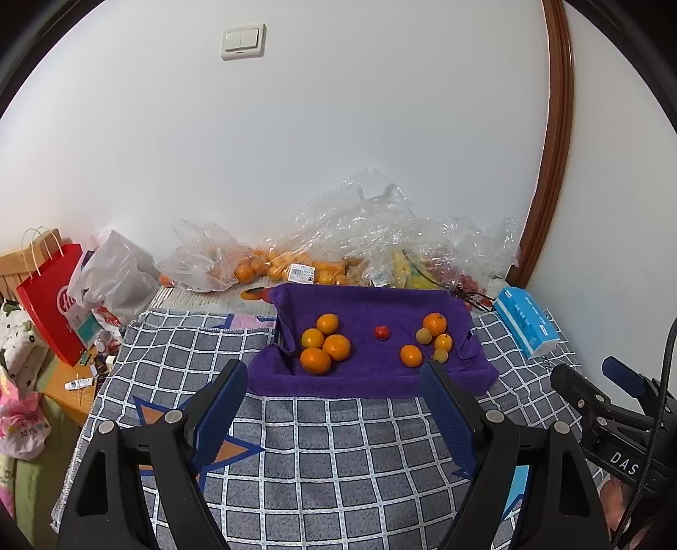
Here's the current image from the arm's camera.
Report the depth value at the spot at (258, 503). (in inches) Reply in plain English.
From the lens, the spot at (258, 503) is about 7.8 in away.
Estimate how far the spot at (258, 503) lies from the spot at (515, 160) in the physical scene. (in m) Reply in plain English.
The distance of the spot at (515, 160) from the spot at (258, 503) is about 0.843 m.
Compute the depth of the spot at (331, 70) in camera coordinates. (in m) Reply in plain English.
The z-distance from the camera to the spot at (331, 70) is 0.373 m.
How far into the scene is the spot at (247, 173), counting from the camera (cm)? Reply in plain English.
The distance from the camera to the spot at (247, 173) is 48.9 cm.
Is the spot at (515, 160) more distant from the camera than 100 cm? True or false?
false
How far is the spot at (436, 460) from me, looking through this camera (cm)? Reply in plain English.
The estimated depth of the spot at (436, 460) from the camera is 25.9 cm.
